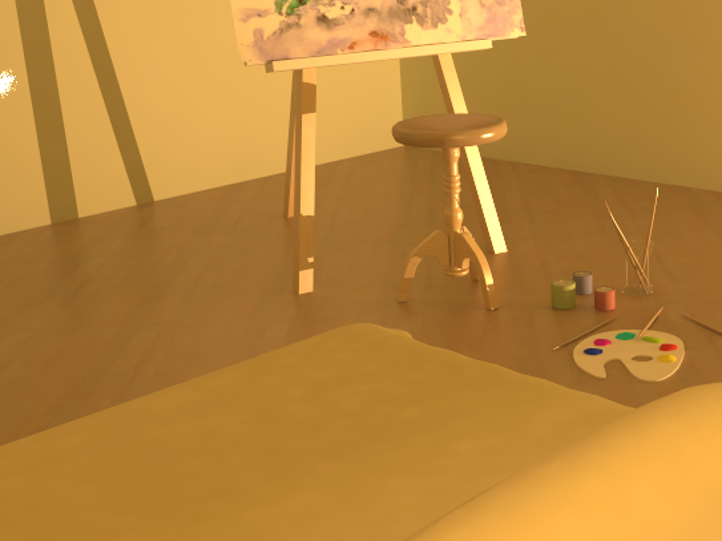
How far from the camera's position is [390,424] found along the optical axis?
5.74 feet

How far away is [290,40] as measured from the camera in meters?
3.69

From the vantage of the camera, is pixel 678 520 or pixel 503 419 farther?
pixel 503 419

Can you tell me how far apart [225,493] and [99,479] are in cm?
19

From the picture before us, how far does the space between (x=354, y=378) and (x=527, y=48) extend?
147 inches

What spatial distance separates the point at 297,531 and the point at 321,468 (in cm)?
17

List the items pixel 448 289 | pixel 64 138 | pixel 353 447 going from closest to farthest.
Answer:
pixel 353 447
pixel 448 289
pixel 64 138

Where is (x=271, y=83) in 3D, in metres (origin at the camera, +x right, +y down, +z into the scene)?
(-0.42, -0.88, 5.56)

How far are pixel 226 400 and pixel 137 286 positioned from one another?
220 cm

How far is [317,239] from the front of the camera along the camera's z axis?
4.44 meters

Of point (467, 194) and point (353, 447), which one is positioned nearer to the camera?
point (353, 447)

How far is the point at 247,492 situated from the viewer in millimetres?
1576

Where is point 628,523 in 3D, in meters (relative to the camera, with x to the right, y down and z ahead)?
(0.32, 0.30, 1.39)

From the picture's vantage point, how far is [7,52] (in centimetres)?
470

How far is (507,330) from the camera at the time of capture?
132 inches

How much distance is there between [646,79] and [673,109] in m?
0.18

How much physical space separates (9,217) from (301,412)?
3.33m

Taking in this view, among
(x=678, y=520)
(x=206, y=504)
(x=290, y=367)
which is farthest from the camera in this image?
(x=290, y=367)

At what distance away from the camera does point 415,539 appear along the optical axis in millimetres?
1288

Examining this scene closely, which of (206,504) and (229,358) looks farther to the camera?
(229,358)

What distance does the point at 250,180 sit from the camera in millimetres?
5569

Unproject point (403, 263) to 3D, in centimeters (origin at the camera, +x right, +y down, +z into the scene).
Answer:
(15, -2, 406)

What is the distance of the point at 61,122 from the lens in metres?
4.90
